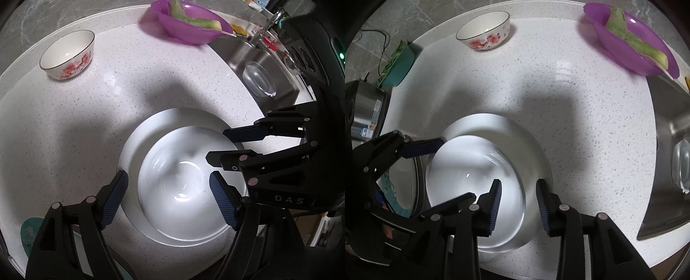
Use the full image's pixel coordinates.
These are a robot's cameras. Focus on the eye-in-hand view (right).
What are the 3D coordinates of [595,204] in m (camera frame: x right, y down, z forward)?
(0.114, 0.084, 0.159)

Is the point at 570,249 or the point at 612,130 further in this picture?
the point at 612,130

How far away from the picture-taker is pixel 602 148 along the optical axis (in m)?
0.166

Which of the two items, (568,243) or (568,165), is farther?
(568,165)

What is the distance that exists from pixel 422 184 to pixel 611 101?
403 millimetres

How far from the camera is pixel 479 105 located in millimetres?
207

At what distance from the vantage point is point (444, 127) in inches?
8.53

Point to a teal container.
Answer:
(400, 64)

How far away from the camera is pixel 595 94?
17.4 centimetres

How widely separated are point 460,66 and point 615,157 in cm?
34.4

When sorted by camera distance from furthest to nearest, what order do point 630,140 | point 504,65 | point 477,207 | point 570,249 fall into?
point 504,65
point 630,140
point 477,207
point 570,249

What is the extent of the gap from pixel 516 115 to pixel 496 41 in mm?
171

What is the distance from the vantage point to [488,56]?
0.222m

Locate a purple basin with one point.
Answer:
(631, 41)

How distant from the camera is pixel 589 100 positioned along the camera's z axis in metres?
0.176

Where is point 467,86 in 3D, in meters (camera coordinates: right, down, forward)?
(-0.096, -0.118, 0.218)

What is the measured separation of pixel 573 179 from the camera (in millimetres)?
171

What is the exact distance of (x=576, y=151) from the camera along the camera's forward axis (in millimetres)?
176

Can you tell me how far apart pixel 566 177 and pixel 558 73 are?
17.0cm
